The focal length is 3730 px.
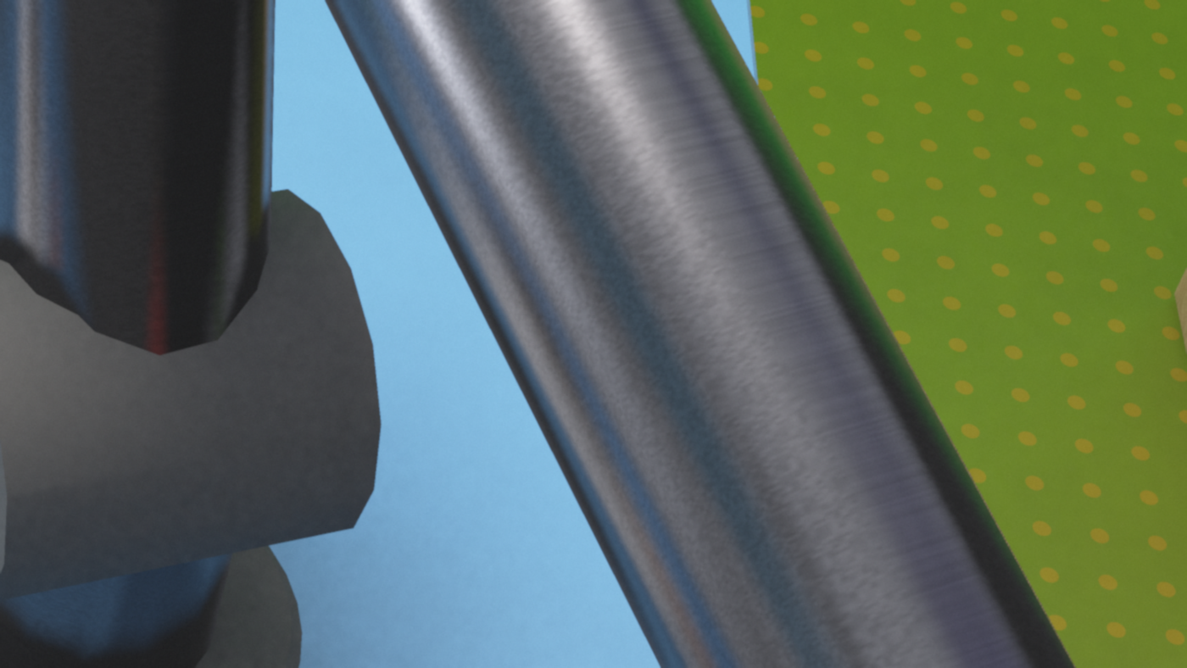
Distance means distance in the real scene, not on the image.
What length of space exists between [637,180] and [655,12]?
4.3 cm

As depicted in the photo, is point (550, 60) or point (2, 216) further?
point (2, 216)

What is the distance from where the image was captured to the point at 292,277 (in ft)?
3.438

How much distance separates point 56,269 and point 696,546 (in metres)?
0.300

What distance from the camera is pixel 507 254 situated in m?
0.809

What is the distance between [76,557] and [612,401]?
28.8 cm

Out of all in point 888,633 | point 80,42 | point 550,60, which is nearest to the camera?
point 888,633

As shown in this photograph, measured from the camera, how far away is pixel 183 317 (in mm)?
1024

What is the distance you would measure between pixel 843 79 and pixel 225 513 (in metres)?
1.695

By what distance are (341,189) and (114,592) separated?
302 millimetres

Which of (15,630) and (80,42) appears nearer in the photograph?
(80,42)

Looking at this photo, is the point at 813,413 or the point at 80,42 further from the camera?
the point at 80,42

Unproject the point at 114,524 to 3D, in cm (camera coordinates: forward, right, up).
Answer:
(102.9, -13.2, -5.3)

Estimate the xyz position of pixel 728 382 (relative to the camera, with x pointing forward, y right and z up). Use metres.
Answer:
(0.779, 0.028, -0.010)

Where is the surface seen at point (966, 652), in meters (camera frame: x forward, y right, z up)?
(0.759, 0.076, -0.065)

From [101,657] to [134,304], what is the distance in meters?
0.131

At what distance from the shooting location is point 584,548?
1.251 metres

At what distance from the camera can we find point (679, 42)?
815 mm

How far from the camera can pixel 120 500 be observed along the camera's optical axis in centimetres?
102.5

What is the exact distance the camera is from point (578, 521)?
1.259m

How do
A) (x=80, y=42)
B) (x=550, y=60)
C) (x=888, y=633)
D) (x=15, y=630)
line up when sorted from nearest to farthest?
1. (x=888, y=633)
2. (x=550, y=60)
3. (x=80, y=42)
4. (x=15, y=630)

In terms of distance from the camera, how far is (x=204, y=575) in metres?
1.090

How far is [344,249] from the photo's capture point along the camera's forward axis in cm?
132.4
